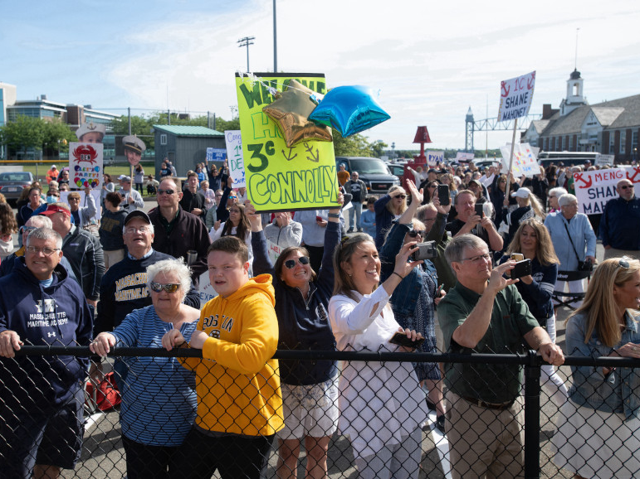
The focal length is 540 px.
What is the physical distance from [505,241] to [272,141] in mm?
5828

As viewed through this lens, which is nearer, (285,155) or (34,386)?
(34,386)

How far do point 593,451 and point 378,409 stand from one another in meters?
1.22

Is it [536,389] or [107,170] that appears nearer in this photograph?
[536,389]

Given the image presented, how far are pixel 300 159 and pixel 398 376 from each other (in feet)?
6.06

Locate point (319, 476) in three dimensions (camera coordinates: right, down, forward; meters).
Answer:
(-0.01, 1.43, 3.26)

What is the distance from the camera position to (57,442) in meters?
3.18

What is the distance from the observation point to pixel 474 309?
2.60m

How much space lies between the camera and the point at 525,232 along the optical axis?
465 centimetres

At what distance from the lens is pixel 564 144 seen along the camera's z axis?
80.1m

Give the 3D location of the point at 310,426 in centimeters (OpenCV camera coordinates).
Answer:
(-6, 112, 325)

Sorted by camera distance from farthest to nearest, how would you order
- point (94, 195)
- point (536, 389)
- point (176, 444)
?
point (94, 195) → point (176, 444) → point (536, 389)

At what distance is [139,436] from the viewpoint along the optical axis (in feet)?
9.35

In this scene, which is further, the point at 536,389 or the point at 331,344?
the point at 331,344

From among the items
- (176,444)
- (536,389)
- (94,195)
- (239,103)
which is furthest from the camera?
(94,195)

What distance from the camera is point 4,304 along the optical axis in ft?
10.2

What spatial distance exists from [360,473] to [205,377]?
40.9 inches

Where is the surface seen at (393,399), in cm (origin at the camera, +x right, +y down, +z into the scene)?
(41, 88, 299)

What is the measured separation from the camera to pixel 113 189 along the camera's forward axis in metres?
15.7

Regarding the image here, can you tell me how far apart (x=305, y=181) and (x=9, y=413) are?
2.42 metres

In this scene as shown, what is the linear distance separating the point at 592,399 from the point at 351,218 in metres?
12.5

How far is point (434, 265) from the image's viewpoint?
511 cm

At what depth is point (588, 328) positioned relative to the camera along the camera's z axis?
3022 millimetres
